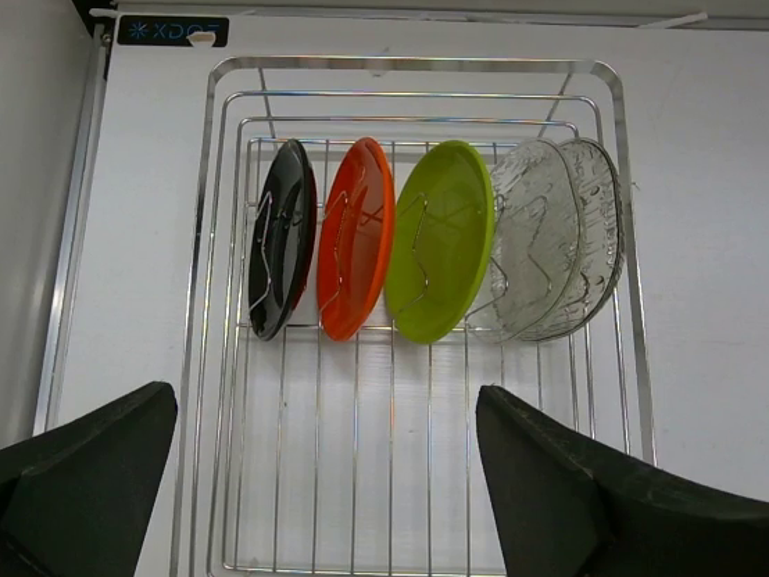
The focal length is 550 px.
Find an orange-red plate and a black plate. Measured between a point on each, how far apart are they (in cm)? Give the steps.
Orange-red plate: pixel (356, 236), depth ≈ 41.5 cm
Black plate: pixel (283, 240), depth ≈ 38.4 cm
Difference across the image ≈ 5.2 cm
Depth difference = 41.5 - 38.4 = 3.1 cm
Distance = √(difference across the image² + depth difference²) = √(5.2² + 3.1²) = 6.1 cm
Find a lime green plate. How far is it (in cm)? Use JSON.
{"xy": [439, 240], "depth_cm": 39.3}
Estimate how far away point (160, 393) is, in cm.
14.2
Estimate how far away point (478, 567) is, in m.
0.436
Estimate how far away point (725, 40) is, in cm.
52.6
